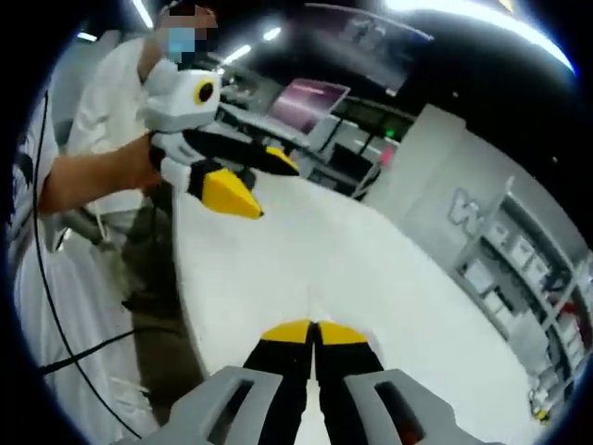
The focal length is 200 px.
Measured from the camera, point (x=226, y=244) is 19.4 cm away.
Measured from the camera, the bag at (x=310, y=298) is 19.5 cm away.
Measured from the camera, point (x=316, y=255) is 27.6 cm away.
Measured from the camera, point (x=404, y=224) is 200.9 cm away.
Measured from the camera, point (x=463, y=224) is 156.4 cm away.
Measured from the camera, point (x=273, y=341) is 8.1 cm away.
